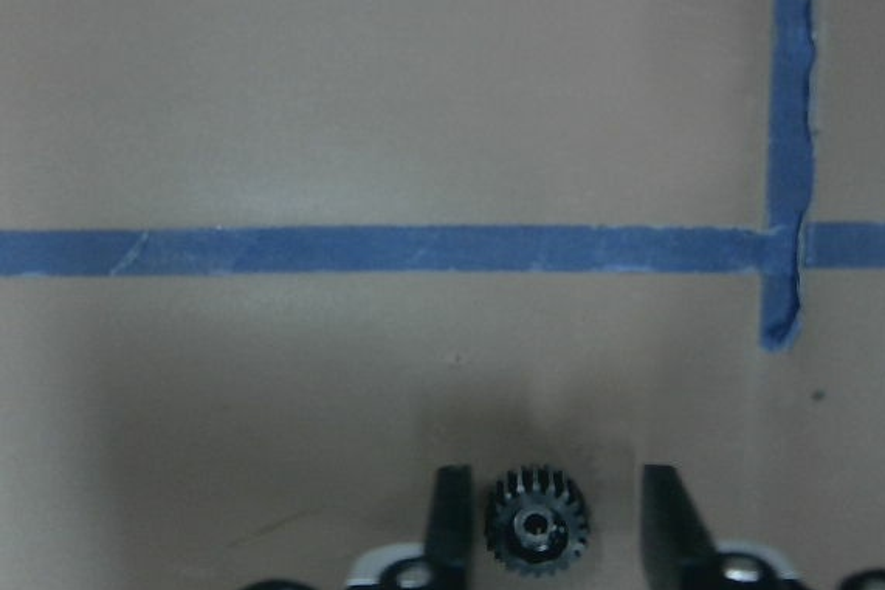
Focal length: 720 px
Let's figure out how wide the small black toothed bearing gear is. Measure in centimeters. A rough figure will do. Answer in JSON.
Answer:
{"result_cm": 2}
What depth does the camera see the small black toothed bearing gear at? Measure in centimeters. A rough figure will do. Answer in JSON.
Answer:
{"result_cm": 15}
